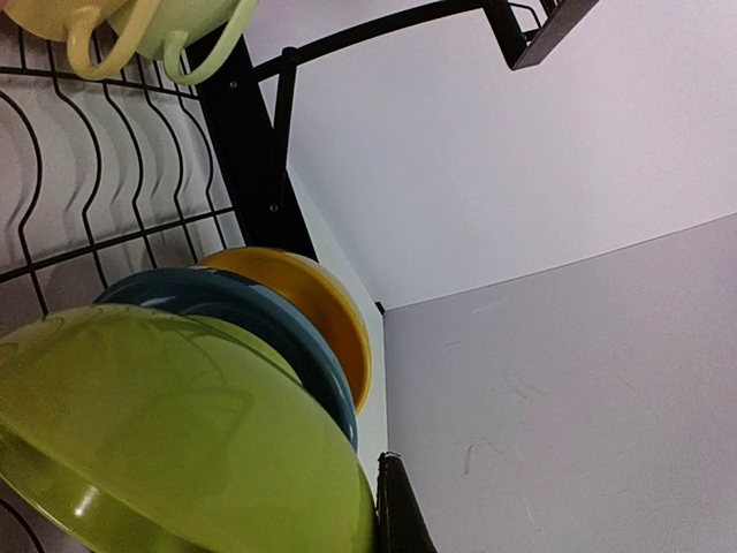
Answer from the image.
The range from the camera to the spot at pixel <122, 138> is 0.18 metres.
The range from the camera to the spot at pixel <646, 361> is 0.49 metres.
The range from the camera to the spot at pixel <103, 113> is 0.17 metres.
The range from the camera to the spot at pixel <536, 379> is 0.55 metres.
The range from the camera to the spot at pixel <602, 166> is 0.50 metres.
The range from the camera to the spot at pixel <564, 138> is 0.47 metres.
